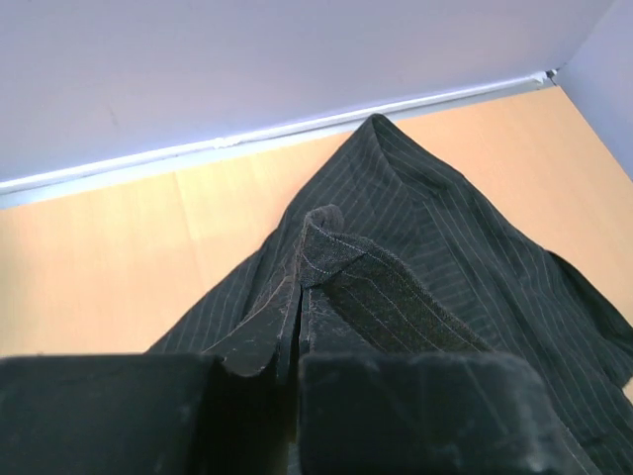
> Is point x=422, y=125 or point x=181, y=312 the nearer one? Reply in plain English.
Point x=181, y=312, it seems.
> Are the camera and point x=47, y=287 separated by more than 170mm?
yep
> How far is point x=175, y=261 from me, looking through this camera? Answer in millimetres. No need to be exact. Reply in plain English.
I'd estimate 428mm.
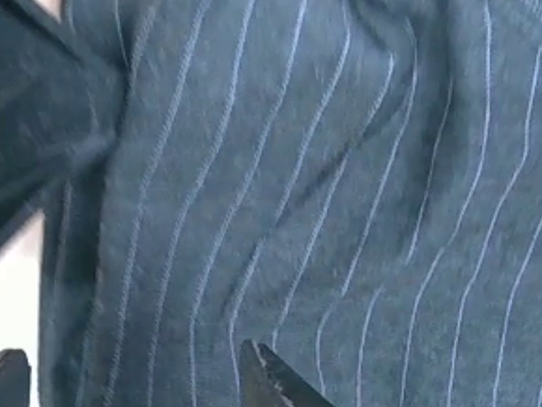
> Is point x=81, y=314 or point x=116, y=86 the nearer one? Reply in plain English.
Point x=116, y=86, it seems.
> Are the camera and point x=45, y=55 separated by more than 60mm?
yep
> How far is point x=539, y=170 from me, looking through this camera? Answer in millimetres. No need to be exact. Reply in plain English.
I'd estimate 184mm.
